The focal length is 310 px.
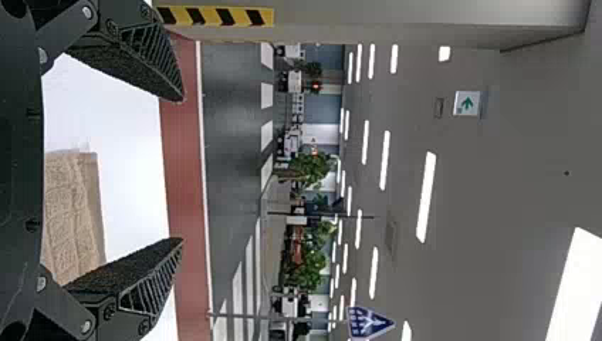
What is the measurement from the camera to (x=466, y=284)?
10.149 feet

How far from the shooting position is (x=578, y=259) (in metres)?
1.811

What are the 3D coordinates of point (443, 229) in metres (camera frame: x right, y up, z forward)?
(1.696, -0.717, 3.645)

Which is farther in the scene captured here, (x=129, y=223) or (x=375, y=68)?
(x=375, y=68)

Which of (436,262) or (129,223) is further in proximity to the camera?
(436,262)

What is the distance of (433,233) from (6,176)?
170.49 inches

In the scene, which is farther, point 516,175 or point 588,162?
point 516,175

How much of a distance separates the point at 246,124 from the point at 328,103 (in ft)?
30.471

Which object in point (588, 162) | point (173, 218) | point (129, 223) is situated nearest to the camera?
point (129, 223)

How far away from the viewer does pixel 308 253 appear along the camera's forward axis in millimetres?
12001

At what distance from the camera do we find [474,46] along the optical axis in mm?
2494

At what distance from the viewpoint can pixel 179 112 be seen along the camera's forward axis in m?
2.603

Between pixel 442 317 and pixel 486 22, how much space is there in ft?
10.534

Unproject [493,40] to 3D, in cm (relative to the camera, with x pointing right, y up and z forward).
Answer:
(140.9, 94.4, 223.2)

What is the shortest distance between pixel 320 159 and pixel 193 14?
8162 millimetres

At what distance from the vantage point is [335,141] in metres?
14.103

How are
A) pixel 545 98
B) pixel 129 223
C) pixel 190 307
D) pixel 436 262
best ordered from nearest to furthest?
pixel 129 223, pixel 545 98, pixel 190 307, pixel 436 262

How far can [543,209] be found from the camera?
2.115 meters

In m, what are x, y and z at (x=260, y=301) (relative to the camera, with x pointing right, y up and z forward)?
(-0.936, -3.060, 7.068)

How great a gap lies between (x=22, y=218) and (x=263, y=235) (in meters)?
7.314

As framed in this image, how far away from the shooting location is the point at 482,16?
184.3 cm

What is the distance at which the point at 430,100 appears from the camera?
13.743 feet

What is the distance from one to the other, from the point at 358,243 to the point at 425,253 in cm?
515.9
